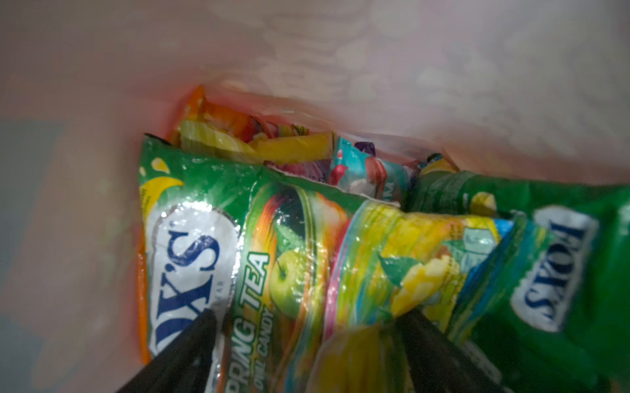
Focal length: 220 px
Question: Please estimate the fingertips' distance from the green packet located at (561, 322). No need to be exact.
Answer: 9 cm

